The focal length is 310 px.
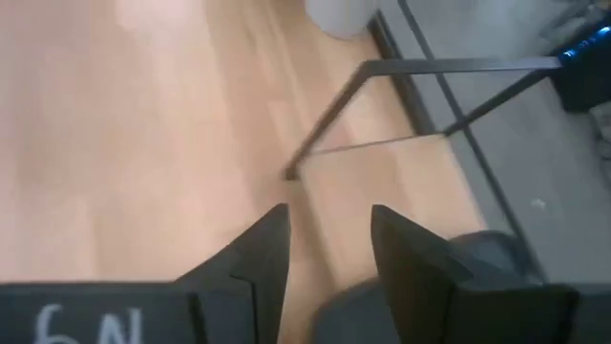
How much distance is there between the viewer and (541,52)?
90.36 inches

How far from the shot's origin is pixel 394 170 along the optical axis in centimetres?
32.9

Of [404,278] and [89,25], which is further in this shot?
[89,25]

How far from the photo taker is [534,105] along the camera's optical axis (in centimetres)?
203.9

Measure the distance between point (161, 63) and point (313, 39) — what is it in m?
0.19

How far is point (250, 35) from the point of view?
15.05 inches

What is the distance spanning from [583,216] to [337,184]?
2237 millimetres

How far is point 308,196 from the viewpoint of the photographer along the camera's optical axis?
0.954 feet

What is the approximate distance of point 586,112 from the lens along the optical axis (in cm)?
221.8

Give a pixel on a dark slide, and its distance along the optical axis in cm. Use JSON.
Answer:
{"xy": [495, 252], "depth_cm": 27.2}

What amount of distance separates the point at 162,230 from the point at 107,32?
21.5cm

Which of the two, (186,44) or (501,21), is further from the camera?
(501,21)

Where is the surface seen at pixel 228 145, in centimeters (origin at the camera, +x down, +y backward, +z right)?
(-2.6, -32.7, -8.0)

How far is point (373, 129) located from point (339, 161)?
111mm

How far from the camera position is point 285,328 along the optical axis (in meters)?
0.29

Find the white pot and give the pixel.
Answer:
(339, 12)

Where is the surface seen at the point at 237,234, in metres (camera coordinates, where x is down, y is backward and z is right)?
(0.061, -0.300, -0.065)

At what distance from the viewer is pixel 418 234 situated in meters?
0.08

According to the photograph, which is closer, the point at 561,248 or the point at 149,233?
the point at 149,233
